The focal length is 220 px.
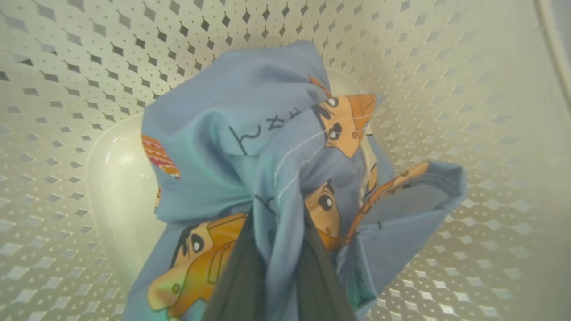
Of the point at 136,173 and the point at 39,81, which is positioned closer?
the point at 39,81

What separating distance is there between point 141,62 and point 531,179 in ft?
0.675

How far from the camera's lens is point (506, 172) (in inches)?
4.43

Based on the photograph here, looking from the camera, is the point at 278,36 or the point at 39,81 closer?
the point at 39,81

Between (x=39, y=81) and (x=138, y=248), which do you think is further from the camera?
(x=138, y=248)

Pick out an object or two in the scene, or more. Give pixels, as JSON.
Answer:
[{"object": "clothes", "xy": [250, 111]}]

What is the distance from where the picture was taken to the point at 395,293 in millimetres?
176

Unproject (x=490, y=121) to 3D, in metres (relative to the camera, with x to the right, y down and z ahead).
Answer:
(0.108, -0.018, 0.112)

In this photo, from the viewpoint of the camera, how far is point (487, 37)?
99mm

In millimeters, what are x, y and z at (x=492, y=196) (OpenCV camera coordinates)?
(120, 23, 123)

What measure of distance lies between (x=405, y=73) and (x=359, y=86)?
4.0cm

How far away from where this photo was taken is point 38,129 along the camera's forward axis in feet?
0.351

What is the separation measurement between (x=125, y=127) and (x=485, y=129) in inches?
8.56

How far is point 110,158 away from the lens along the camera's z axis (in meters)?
0.153

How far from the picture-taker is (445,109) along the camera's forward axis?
0.429 feet

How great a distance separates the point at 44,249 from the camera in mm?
115

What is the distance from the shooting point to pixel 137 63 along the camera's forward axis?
0.372 feet

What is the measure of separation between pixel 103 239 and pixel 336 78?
0.678 ft
